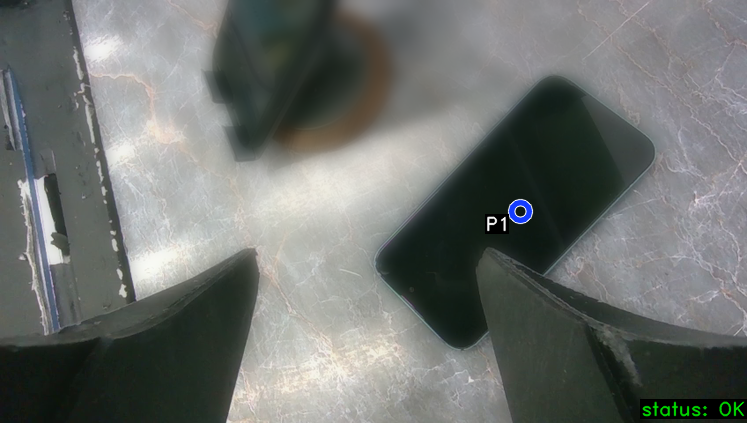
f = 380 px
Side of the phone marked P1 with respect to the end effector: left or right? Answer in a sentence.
Aligning the TCP with the phone marked P1 requires a shift to the right.
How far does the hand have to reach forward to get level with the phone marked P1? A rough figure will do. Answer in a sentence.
Only counting the approach direction, the phone marked P1 is forward of the fingertip plane by 2 inches.
